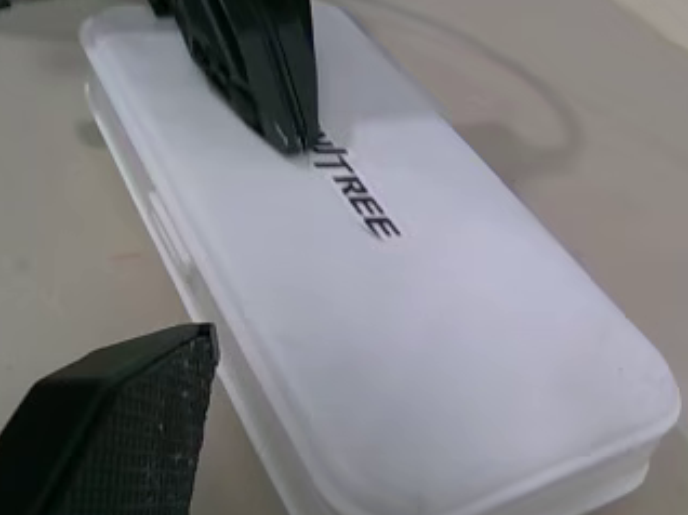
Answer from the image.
Compared with the lettering at (355, 191), is the spot at (591, 479) closer to the camera?
Yes.
the spot at (641, 187) or the spot at (267, 1) nearer to camera
spot at (267, 1)
Camera-to-spot at (485, 174) range? Measure in millimeters. Just the number.
219
Can you tell me which is farther away, the spot at (59, 217) or the spot at (256, 472)?
spot at (59, 217)
Where along the depth axis is the spot at (152, 87), counting from the camera? Measure in millimeters. Just the number.
230
Checking: how far is the spot at (256, 472) from the lettering at (355, 191)? Measure in millimeters. Just the number.
70
